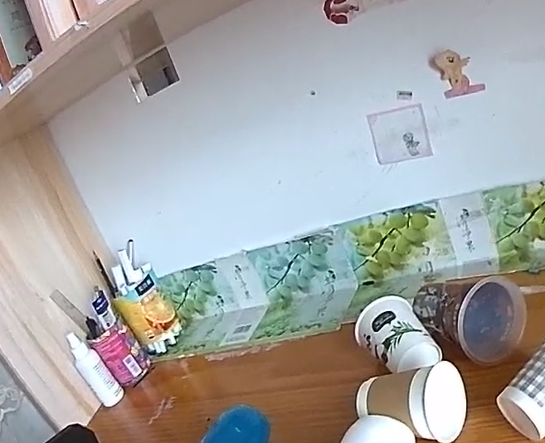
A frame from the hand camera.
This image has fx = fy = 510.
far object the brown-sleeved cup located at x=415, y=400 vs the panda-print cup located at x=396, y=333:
the panda-print cup
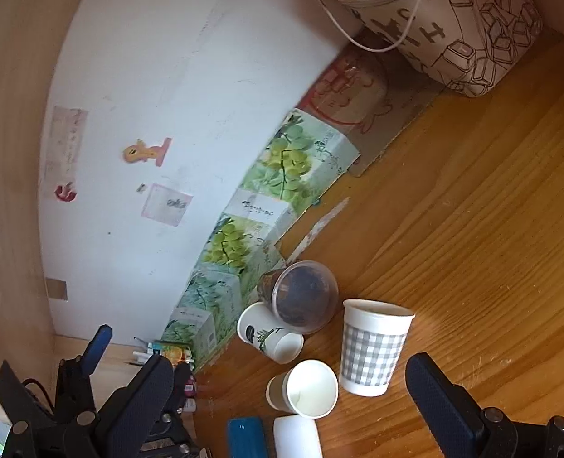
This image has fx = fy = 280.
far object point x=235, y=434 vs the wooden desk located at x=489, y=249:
point x=235, y=434
